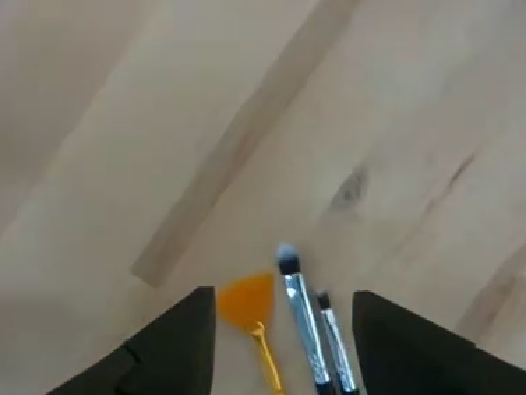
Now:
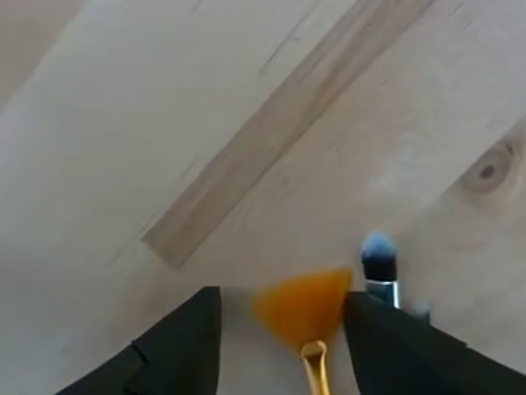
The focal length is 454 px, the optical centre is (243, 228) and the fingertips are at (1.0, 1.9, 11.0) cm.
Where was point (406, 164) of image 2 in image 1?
[298, 192]
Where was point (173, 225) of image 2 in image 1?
[151, 257]
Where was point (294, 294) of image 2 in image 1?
[237, 292]
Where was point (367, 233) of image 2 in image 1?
[278, 245]
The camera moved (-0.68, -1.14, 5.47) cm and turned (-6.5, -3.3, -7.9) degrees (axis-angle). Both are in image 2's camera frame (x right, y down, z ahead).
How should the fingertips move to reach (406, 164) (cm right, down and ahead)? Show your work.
Same point in image 1: (298, 192)
Lens distortion: small
Without the rotation = (298, 192) rotated by (6.5, 3.3, 7.9) degrees = (334, 149)
Parallax in x = 334 - 406 = -72 px
Pixels from centre = 334 - 243 = 91 px
Depth = (focal length · move right - pixels from centre · move ahead) / parallax = (454 · (-0.68) - 91 · 5.47) / (-72) = (-308.72 - 497.77) / (-72) = -806.49 / (-72) = 11.2 cm
Right of the camera = (x - centre x) · depth / focal length = (406 - 243) · 11.2 / 454 = 4.0 cm
Down from the camera = (y - centre y) · depth / focal length = (164 - 228) · 11.2 / 454 = -1.6 cm
From the fingertips = (right, down, depth) - fingertips = (4.0, -1.6, 11.2) - (1.0, 1.9, 11.0) = (3.0, -3.5, 0.2) cm
Would the fingertips close on that exact spot? no
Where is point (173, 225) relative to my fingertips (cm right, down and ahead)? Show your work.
Same point in image 1: (151, 257)
Lens distortion: small
Without the rotation = (151, 257) rotated by (6.5, 3.3, 7.9) degrees = (178, 195)
Parallax in y = 195 - 225 = -30 px
Pixels from centre = 195 - 228 = -33 px
Depth = (focal length · move down - pixels from centre · move ahead) / parallax = (454 · (-1.14) - (-33) · 5.47) / (-30) = (-517.56 - (-180.51)) / (-30) = -337.05 / (-30) = 11.2 cm
Right of the camera = (x - centre x) · depth / focal length = (173 - 243) · 11.2 / 454 = -1.7 cm
Down from the camera = (y - centre y) · depth / focal length = (225 - 228) · 11.2 / 454 = -0.1 cm
From the fingertips = (right, down, depth) - fingertips = (-1.7, -0.1, 11.2) - (1.0, 1.9, 11.0) = (-2.7, -2.0, 0.2) cm
Would the fingertips close on that exact spot? no
